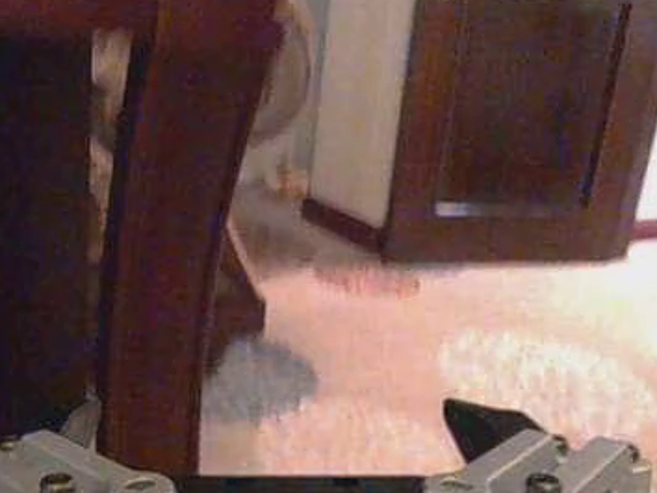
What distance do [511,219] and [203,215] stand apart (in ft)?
6.398

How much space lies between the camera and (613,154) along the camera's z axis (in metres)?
2.340

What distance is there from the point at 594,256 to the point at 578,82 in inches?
22.51

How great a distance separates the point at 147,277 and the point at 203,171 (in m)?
0.075

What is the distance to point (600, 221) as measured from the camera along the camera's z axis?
2402mm

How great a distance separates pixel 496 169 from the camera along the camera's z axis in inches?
87.14

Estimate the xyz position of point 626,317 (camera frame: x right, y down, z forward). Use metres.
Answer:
(0.767, 0.186, 1.990)

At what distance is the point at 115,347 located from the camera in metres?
0.437

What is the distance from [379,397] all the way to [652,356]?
741 millimetres

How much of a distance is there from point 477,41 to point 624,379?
0.980 m

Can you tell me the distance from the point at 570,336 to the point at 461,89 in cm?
74.2

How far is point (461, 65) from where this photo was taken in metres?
2.071

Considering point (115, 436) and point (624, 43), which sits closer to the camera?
point (115, 436)

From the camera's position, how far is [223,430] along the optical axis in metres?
1.222

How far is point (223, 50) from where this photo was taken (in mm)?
357

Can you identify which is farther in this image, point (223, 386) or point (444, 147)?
point (444, 147)

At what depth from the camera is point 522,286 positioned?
2136 millimetres

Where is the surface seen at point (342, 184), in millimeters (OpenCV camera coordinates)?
(41, -206, 2425)

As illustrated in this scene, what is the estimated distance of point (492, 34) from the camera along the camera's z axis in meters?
2.075

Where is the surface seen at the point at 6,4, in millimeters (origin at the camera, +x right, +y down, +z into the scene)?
(-138, -104, 296)

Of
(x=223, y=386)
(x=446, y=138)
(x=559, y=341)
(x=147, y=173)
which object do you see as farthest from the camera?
(x=446, y=138)

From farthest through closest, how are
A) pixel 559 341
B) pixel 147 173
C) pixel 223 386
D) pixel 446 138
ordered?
pixel 446 138, pixel 559 341, pixel 223 386, pixel 147 173

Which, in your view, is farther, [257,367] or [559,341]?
[559,341]
